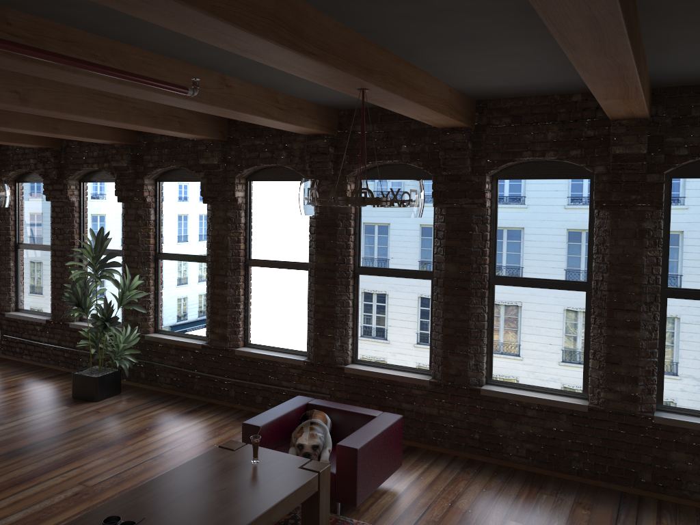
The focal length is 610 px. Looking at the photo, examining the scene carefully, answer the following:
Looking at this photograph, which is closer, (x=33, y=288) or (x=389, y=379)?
(x=389, y=379)

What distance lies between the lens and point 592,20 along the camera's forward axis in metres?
2.39

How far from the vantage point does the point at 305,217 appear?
6834 mm

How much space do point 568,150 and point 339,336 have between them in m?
2.98

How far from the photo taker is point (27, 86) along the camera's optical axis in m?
4.85

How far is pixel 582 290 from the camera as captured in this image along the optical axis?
17.8ft

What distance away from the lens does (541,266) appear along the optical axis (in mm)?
5623

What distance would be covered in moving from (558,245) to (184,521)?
152 inches

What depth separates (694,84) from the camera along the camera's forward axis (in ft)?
15.7

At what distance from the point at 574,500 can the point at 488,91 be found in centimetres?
349

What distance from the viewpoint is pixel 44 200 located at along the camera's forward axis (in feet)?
29.4

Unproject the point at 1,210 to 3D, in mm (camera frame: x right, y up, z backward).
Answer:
(-5286, 359, -9191)

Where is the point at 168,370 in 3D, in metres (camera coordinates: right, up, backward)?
(-2.29, -1.72, -7.63)

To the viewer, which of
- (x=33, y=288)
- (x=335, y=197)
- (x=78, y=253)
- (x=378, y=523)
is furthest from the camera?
(x=33, y=288)

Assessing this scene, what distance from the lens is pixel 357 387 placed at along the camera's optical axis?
20.8ft

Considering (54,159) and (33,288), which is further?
(33,288)

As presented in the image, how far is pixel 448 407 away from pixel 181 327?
144 inches

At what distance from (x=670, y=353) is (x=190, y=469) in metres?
3.97

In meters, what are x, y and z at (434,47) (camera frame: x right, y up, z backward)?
(0.53, 1.18, -3.83)

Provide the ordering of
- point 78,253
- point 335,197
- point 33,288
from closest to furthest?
1. point 335,197
2. point 78,253
3. point 33,288

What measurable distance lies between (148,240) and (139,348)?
4.61ft

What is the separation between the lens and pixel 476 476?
540 centimetres

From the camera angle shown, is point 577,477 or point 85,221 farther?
point 85,221
